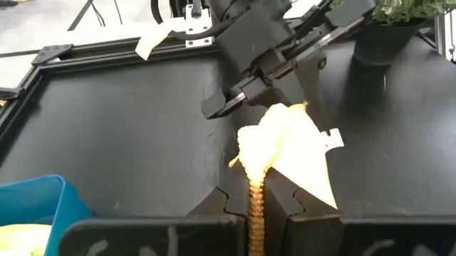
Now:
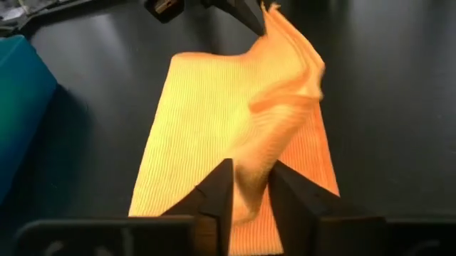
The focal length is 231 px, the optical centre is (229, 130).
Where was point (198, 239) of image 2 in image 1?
on the gripper
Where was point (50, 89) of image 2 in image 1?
hidden
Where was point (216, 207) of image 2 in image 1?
on the gripper
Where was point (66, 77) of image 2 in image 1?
[108, 196]
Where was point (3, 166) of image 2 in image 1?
out of view
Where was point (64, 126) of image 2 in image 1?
out of view
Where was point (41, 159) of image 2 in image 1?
out of view
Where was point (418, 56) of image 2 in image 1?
out of view
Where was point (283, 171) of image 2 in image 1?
on the gripper
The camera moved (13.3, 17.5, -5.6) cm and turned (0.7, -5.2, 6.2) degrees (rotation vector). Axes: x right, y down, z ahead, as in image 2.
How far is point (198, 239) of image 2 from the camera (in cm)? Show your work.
Same point in image 1: it moves with the camera, so can't triangulate
Estimated depth ≈ 3.9 cm
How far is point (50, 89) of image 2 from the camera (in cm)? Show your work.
Same point in image 1: hidden, so can't triangulate
Estimated depth ≈ 31.6 cm
